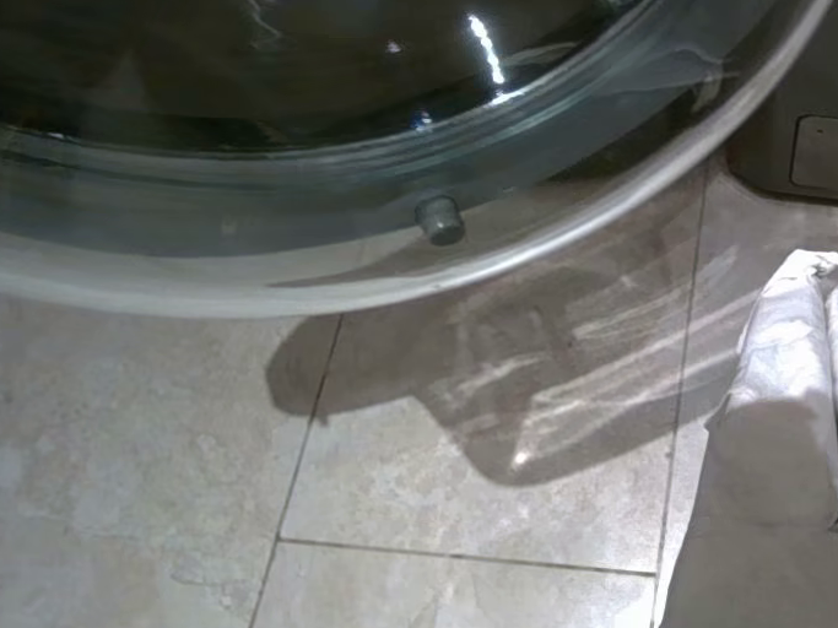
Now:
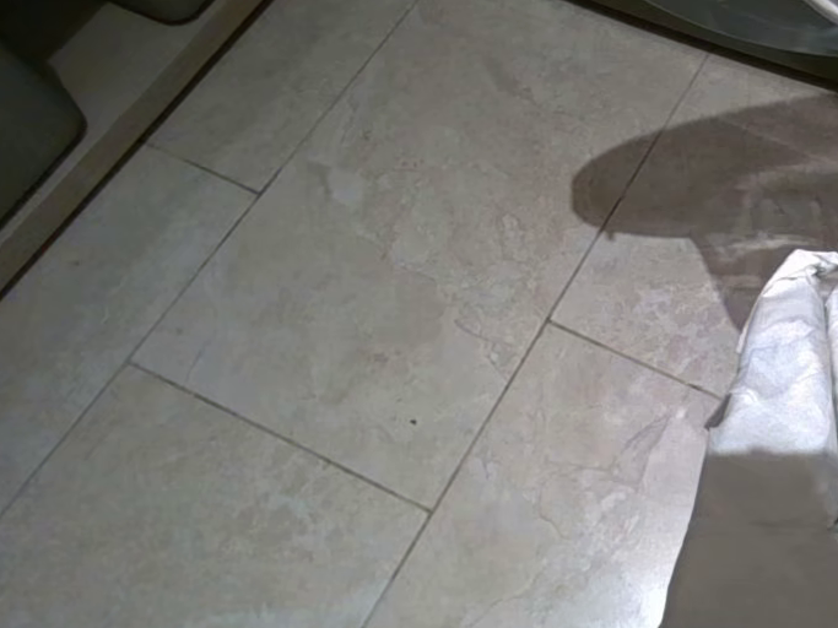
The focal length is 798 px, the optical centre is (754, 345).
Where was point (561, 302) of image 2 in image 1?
[287, 513]
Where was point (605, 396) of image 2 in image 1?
[363, 601]
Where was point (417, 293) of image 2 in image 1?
[119, 559]
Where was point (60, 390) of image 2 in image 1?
out of view
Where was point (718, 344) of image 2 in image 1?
[470, 497]
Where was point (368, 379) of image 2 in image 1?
out of view
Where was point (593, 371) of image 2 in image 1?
[341, 578]
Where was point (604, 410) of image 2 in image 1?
[364, 617]
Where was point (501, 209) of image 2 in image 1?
[192, 430]
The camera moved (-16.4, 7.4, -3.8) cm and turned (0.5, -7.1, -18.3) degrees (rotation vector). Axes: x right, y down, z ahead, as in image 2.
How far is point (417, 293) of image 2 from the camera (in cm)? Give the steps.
Same point in image 1: (119, 559)
Lens distortion: too large to triangulate
Depth ≈ 78.3 cm
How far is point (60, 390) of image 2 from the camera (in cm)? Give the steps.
Same point in image 1: out of view, so can't triangulate
Depth ≈ 73.2 cm
